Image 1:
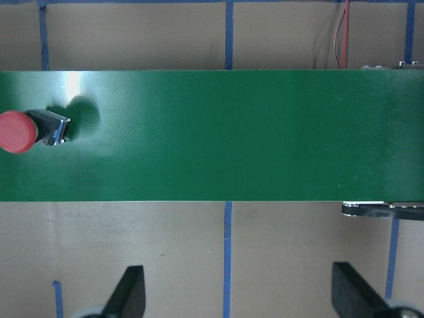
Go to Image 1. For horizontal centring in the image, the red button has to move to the right.
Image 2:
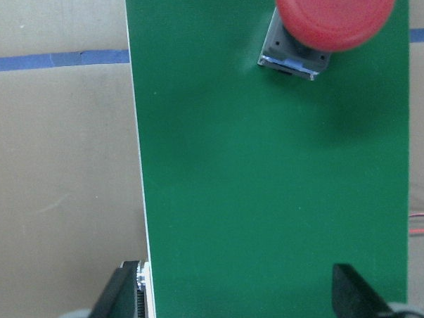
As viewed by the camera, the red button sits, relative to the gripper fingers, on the right.
